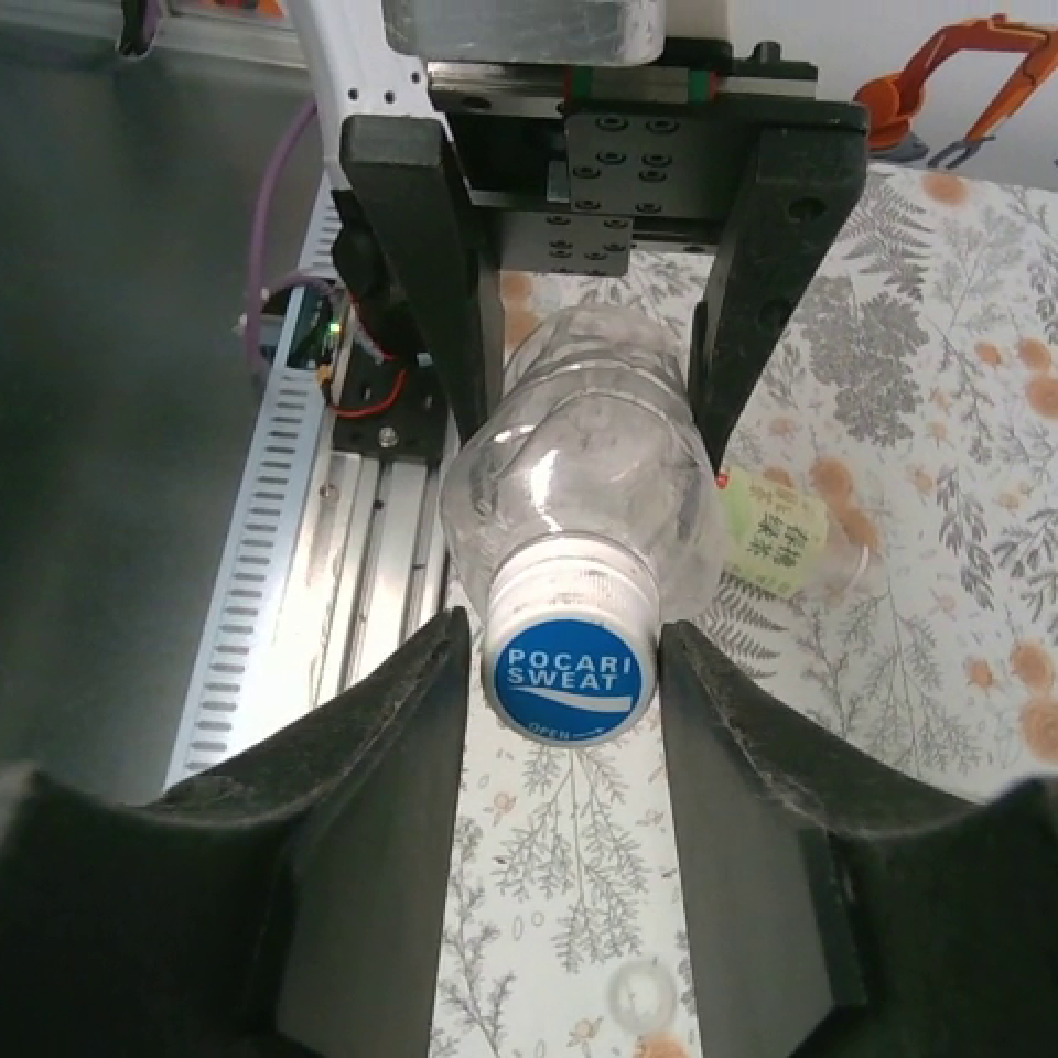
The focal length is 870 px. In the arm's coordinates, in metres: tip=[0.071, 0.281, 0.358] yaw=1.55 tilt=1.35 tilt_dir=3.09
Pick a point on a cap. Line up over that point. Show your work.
Cap: pixel (576, 611)
Where the gripper would land: (562, 637)
Gap right in the picture ~ 0.000 m
Gap up in the picture ~ -0.001 m
Picture right, in the arm's axes = (cos(yaw), sin(yaw)) = (cos(1.55), sin(1.55)) = (0.021, 1.000)
Picture up, in the arm's axes = (-sin(yaw), cos(yaw)) = (-1.000, 0.021)
Move = gap right * picture right + gap up * picture up = 0.000 * (0.021, 1.000) + (-0.001) * (-1.000, 0.021) = (0.001, 0.000) m
Goal = tip + move = (0.071, 0.281) + (0.001, 0.000) = (0.072, 0.281) m
Distance to move = sqrt(0.001**2 + 0.000**2) = 0.001 m
Lined up before moving (within 0.02 m)? 0.001 < 0.02, so yes
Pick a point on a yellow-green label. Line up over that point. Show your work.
Yellow-green label: pixel (776, 523)
Where the gripper would land: (562, 637)
Gap right in the picture ~ 0.161 m
Gap up in the picture ~ 0.184 m
Picture right, in the arm's axes = (cos(yaw), sin(yaw)) = (cos(1.55), sin(1.55)) = (0.021, 1.000)
Picture up, in the arm's axes = (-sin(yaw), cos(yaw)) = (-1.000, 0.021)
Move = gap right * picture right + gap up * picture up = 0.161 * (0.021, 1.000) + 0.184 * (-1.000, 0.021) = (-0.181, 0.165) m
Goal = tip + move = (0.071, 0.281) + (-0.181, 0.165) = (-0.110, 0.446) m
Distance to move = sqrt((-0.181)**2 + 0.165**2) = 0.245 m
Lined up before moving (within 0.02 m)? 0.245 >= 0.02, so no
